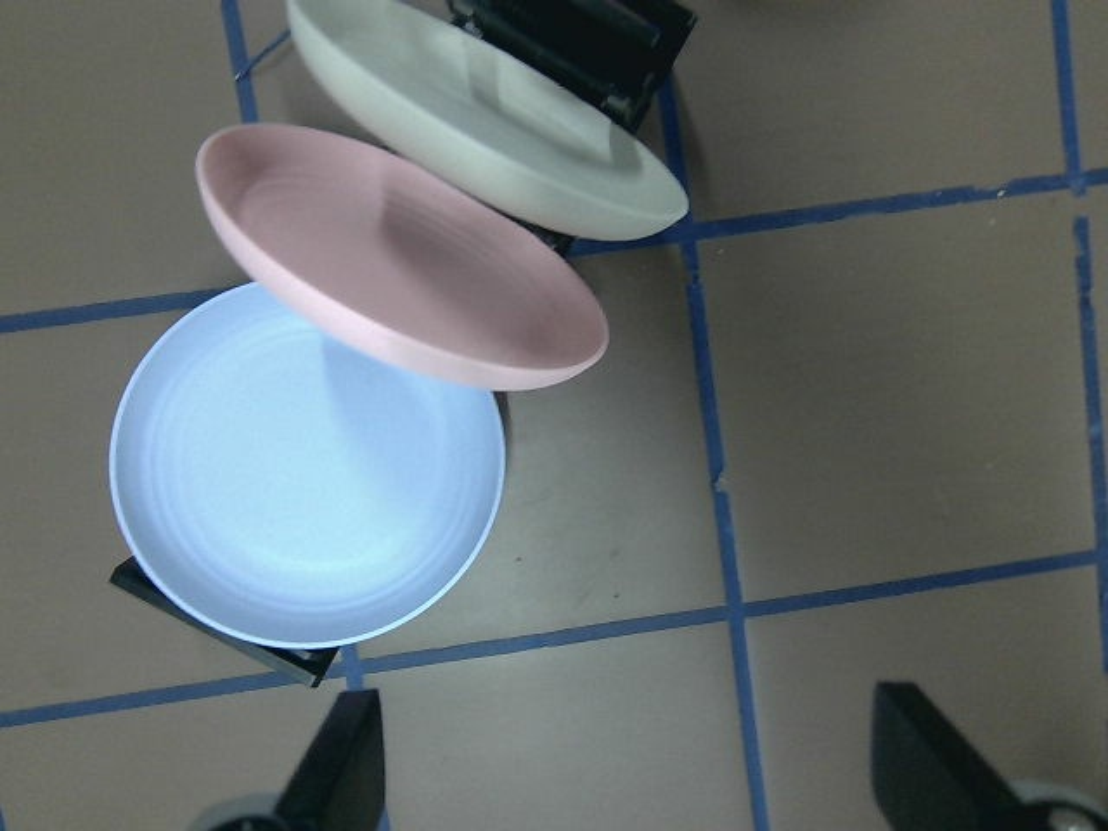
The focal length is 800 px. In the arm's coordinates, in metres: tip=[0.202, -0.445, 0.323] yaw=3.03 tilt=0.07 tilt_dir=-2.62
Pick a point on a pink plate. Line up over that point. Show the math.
Pink plate: pixel (393, 260)
Spot straight below the gripper: (554, 472)
Offset right in the picture: about -0.078 m
Offset up in the picture: about 0.117 m
Picture right, in the arm's axes = (cos(yaw), sin(yaw)) = (cos(3.03), sin(3.03)) = (-0.994, 0.111)
Picture up, in the arm's axes = (-sin(yaw), cos(yaw)) = (-0.111, -0.994)
Move = offset right * picture right + offset up * picture up = -0.078 * (-0.994, 0.111) + 0.117 * (-0.111, -0.994) = (0.065, -0.125) m
New position = tip + move = (0.202, -0.445) + (0.065, -0.125) = (0.267, -0.570) m
Length of the move = sqrt(0.065^2 + (-0.125)^2) = 0.141 m
Already lined up (within 0.02 m)? 0.141 >= 0.02, so no
